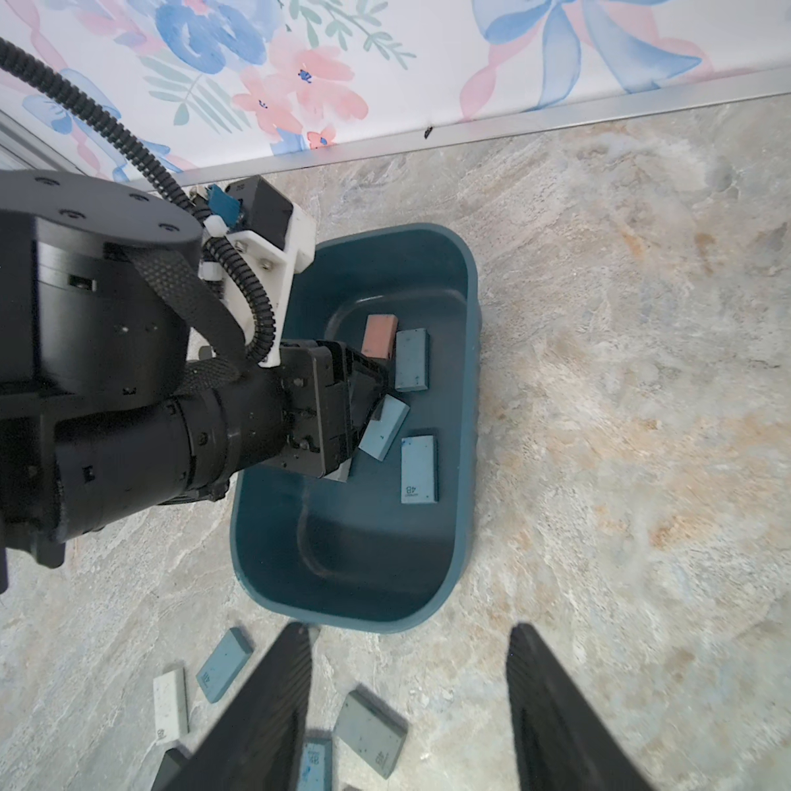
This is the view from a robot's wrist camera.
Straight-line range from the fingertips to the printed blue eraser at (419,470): 21.9 centimetres.
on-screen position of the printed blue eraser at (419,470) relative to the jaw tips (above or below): Above.
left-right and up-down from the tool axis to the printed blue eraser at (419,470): 0.3 centimetres to the right, 9.7 centimetres down.
